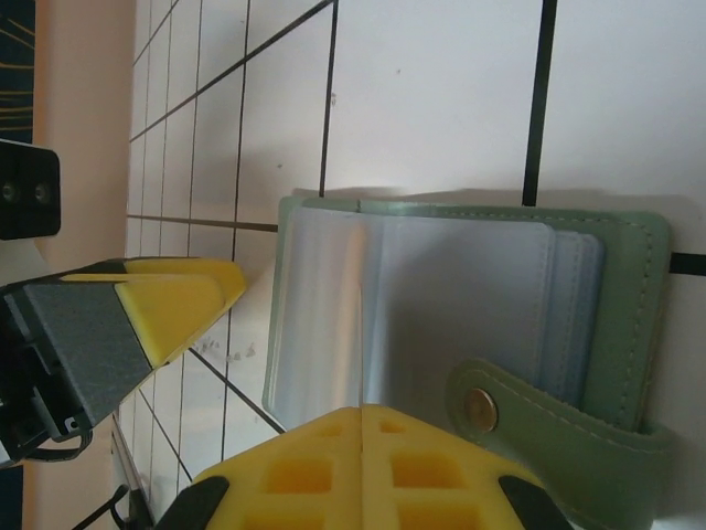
Can you tell me whether the point at 412,65 or the point at 448,273 is closer to the camera? Answer in JSON. Answer: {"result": "point at 448,273"}
Distance of the point at 641,116 from camera < 0.039m? Answer in JSON. Answer: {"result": false}
How far does the camera sit from the point at 558,327, in m? Answer in JSON. Answer: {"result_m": 0.091}
